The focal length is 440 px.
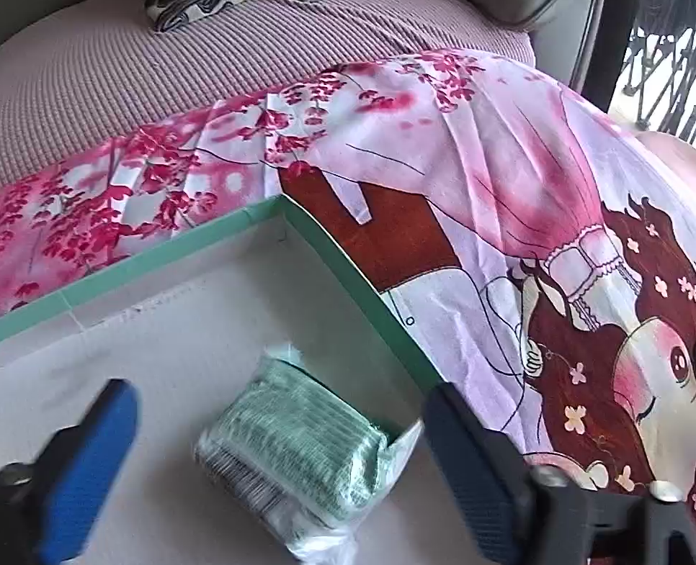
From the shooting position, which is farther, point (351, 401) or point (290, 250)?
point (290, 250)

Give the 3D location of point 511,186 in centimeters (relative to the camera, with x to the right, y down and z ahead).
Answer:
(10.6, -5.9, 26.4)

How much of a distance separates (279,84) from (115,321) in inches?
9.83

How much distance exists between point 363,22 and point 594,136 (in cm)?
26.6

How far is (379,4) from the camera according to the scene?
17.31 inches

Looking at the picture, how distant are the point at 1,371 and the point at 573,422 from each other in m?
0.282

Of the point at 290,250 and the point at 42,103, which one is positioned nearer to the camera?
the point at 290,250

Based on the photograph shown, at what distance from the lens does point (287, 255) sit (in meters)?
0.226

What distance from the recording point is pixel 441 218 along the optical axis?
0.249 meters

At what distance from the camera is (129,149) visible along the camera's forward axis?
0.284 m

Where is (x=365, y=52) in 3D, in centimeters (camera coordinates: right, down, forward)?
(2.4, -22.6, 39.7)

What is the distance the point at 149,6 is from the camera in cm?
40.1

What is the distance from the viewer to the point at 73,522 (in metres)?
0.064

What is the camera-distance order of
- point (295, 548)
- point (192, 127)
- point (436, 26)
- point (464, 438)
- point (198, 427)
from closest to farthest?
point (464, 438) → point (295, 548) → point (198, 427) → point (192, 127) → point (436, 26)

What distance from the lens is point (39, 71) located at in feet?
1.237

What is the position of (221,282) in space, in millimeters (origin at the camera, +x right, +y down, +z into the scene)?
(-63, 0, 216)

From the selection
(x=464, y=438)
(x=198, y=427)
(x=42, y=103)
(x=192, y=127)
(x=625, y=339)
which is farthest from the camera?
(x=42, y=103)

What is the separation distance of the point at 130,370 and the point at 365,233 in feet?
0.464

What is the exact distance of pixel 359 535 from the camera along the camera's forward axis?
0.489 ft

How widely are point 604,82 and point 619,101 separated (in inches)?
13.98

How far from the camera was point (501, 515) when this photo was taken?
2.85 inches

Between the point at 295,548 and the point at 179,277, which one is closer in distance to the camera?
the point at 295,548

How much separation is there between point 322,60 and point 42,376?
13.67 inches
